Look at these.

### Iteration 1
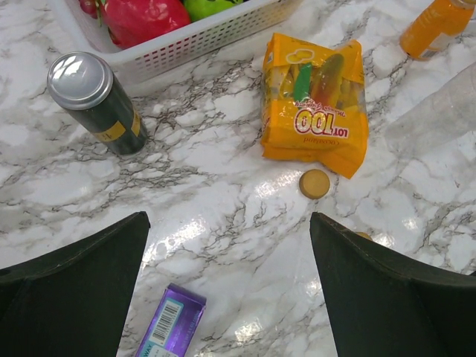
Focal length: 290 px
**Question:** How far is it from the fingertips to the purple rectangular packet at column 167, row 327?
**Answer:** 221 mm


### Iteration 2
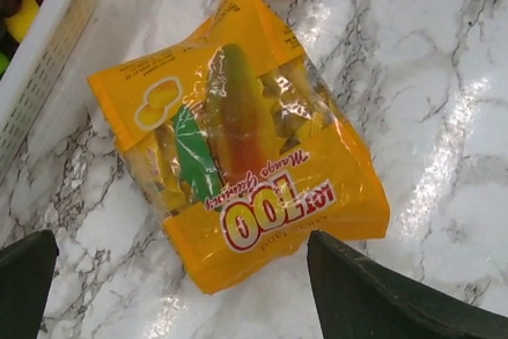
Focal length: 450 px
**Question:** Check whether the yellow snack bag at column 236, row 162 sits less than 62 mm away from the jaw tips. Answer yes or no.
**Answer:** No


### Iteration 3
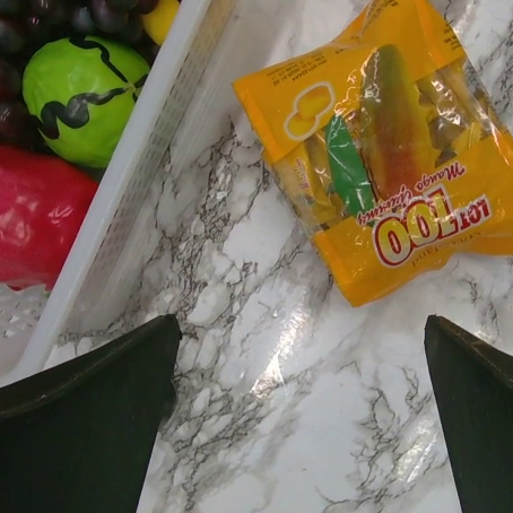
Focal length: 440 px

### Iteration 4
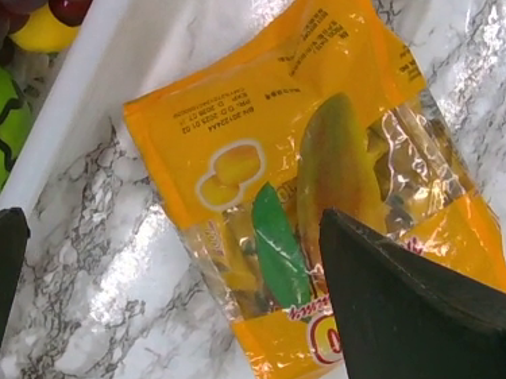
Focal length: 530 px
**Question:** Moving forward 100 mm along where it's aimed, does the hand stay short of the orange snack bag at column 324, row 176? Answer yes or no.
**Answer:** No

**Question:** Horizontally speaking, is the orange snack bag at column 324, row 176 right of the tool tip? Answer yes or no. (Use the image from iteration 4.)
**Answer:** Yes


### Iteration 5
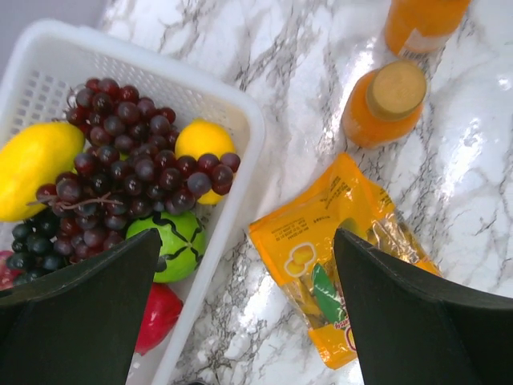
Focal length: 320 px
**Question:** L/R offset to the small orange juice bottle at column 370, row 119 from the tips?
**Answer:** Right by 98 mm

